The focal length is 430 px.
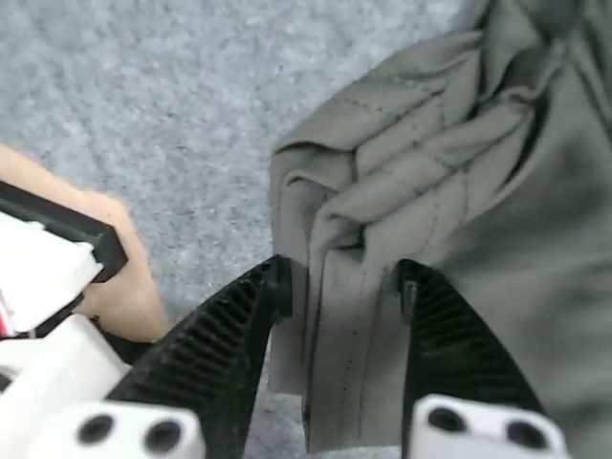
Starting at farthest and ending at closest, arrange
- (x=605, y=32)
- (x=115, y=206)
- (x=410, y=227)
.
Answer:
(x=115, y=206) → (x=410, y=227) → (x=605, y=32)

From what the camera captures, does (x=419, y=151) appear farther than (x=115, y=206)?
No

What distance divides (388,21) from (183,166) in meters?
0.060

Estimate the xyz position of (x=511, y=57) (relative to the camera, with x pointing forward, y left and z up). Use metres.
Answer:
(0.084, -0.040, 0.032)

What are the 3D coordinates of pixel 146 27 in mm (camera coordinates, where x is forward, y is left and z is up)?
(94, 33, 42)

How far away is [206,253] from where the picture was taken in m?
0.126

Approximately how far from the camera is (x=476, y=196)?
9.5 centimetres

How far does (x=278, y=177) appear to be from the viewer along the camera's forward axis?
10.6 centimetres

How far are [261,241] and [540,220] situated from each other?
68mm

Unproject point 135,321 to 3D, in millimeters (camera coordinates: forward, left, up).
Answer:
(152, 58, -34)

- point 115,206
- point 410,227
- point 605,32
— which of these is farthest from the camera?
point 115,206

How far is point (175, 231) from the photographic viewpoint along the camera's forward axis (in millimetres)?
123

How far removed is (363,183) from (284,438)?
0.119 m

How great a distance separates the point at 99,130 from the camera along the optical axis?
0.110m

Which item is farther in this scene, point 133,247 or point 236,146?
point 133,247

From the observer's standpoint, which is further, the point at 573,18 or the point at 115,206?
the point at 115,206

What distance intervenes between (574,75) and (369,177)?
0.043m

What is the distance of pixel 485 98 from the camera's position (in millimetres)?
88

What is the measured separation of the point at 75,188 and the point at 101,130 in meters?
0.023

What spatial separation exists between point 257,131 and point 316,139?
0.050 feet

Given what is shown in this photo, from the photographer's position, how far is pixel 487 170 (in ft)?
0.303

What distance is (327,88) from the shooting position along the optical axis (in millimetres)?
94

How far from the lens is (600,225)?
0.091 m
